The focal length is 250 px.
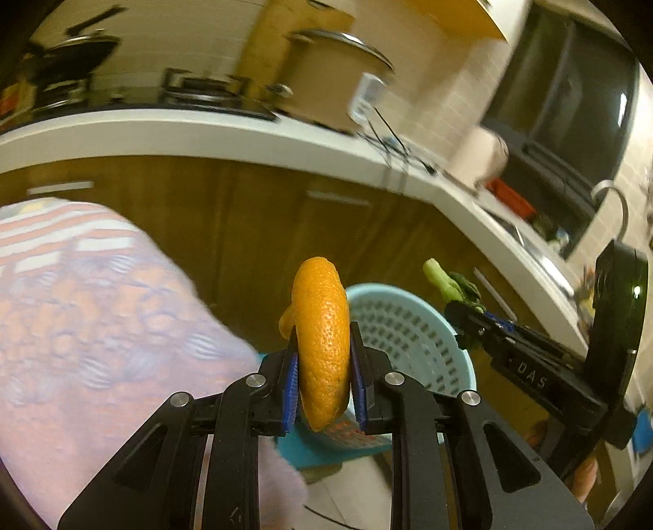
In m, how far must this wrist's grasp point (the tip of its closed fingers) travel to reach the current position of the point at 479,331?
0.105

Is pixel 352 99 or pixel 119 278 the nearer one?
pixel 119 278

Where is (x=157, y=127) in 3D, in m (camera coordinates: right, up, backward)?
(-0.214, 0.181, -0.225)

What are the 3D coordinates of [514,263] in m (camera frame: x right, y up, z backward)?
(0.357, 0.014, -0.378)

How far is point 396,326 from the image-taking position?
45.6 centimetres

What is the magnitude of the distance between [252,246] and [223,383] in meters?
0.324

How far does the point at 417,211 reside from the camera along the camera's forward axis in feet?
1.881

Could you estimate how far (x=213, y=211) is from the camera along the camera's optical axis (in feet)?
1.213

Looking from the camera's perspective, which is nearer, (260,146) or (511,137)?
(260,146)

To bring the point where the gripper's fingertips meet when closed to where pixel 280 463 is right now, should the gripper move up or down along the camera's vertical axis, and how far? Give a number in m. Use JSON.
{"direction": "down", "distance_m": 0.130}

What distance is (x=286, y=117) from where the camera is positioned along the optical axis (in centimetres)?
46.3

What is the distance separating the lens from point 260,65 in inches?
22.56

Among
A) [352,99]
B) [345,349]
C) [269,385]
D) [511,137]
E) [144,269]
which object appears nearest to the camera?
[269,385]

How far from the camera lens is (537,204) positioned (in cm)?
74.1

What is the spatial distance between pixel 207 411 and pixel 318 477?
0.651 m

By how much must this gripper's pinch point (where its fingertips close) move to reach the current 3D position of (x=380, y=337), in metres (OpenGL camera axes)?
(0.108, -0.098, -0.347)

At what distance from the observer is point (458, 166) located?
708 mm

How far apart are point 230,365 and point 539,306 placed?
0.491 metres

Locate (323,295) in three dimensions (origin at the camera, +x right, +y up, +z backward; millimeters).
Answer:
(-1, -11, -108)

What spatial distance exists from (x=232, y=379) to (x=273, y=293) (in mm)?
406

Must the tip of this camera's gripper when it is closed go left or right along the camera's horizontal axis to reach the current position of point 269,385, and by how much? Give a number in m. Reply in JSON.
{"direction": "left", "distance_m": 0.018}

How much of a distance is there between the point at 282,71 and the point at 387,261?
563 mm

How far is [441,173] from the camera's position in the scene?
31.14 inches

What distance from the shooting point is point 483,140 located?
0.621 metres

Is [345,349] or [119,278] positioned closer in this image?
[345,349]

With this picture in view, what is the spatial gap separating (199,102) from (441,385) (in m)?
0.687

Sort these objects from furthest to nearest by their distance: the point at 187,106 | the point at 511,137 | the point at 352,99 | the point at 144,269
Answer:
the point at 511,137 > the point at 352,99 > the point at 187,106 > the point at 144,269
